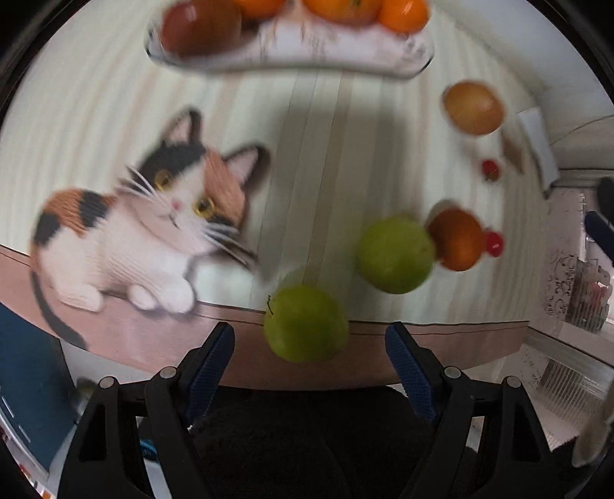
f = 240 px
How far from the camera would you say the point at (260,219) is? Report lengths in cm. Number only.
15.9

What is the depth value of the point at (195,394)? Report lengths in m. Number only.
0.066

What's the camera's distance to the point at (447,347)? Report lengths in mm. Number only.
222

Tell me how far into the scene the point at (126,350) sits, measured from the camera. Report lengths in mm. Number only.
152

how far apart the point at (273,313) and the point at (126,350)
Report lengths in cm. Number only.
14.9

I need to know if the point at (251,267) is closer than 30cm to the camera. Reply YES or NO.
YES

